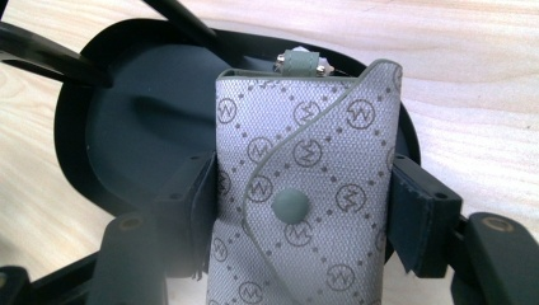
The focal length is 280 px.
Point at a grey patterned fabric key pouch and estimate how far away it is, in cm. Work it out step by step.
Location: (308, 125)
Endpoints: (219, 176), (388, 183)
Size in the image = sqrt((388 - 219)^2 + (183 - 176)^2) = 169 px
Real size: about 5.2 cm
Distance = focal length * real size / size in the image = 280 * 5.2 / 169 = 8.6 cm
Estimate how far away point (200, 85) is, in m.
0.23
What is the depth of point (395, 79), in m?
0.08
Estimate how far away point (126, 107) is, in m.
0.25
